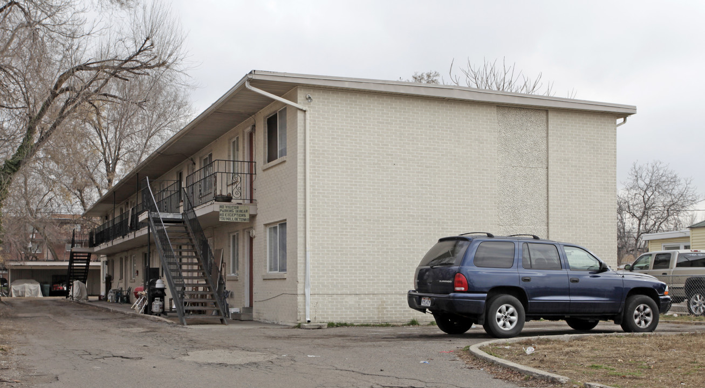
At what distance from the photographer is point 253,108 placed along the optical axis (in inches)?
723

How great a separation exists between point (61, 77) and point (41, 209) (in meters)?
32.6

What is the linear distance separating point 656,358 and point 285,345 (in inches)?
220

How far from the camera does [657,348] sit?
9.83 meters

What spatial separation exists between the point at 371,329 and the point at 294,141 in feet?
15.5

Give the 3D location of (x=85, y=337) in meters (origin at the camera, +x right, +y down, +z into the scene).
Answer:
(-5.17, 2.78, 13.33)

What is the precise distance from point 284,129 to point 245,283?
4.90 metres

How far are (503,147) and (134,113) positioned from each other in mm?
19541

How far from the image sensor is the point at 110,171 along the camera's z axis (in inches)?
1964

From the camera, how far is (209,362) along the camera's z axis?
9.34 m

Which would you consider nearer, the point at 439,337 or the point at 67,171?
the point at 439,337

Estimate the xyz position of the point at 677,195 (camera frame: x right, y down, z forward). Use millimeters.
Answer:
(24147, 140, 51125)

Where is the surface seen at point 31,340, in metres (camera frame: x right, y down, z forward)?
(-6.05, 2.76, 12.95)

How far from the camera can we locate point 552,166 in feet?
60.4

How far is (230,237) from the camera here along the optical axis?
21.0 m

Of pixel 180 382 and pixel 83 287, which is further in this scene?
pixel 83 287

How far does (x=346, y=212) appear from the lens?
640 inches

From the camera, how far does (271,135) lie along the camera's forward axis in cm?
1816

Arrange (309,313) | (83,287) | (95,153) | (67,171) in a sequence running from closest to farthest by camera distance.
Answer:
(309,313), (67,171), (83,287), (95,153)

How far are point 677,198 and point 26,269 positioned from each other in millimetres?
54902

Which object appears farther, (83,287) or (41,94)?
(83,287)

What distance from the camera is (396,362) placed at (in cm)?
909

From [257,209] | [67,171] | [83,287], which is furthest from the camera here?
[83,287]
